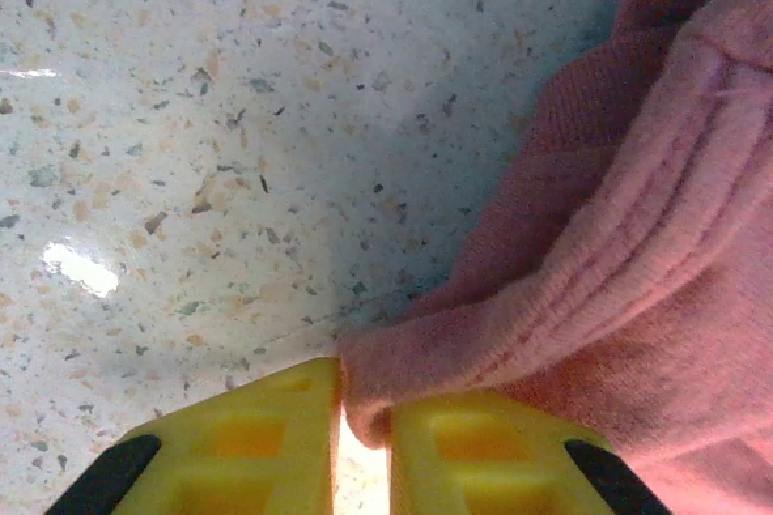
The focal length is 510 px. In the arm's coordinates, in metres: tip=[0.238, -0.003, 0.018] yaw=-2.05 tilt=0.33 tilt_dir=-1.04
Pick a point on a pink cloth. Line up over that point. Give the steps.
Pink cloth: pixel (606, 298)
Going straight down, the gripper lands at: (361, 387)
Gap right in the picture: about 0.028 m
Gap up in the picture: about 0.027 m
Picture right, in the arm's axes = (cos(yaw), sin(yaw)) = (cos(-2.05), sin(-2.05)) = (-0.461, -0.887)
Picture up, in the arm's axes = (-sin(yaw), cos(yaw)) = (0.887, -0.461)
Move = gap right * picture right + gap up * picture up = 0.028 * (-0.461, -0.887) + 0.027 * (0.887, -0.461) = (0.011, -0.037) m
Goal = tip + move = (0.238, -0.003) + (0.011, -0.037) = (0.249, -0.040) m
Distance to move = sqrt(0.011^2 + (-0.037)^2) = 0.039 m
Lined up before moving (within 0.02 m)? 0.039 >= 0.02, so no
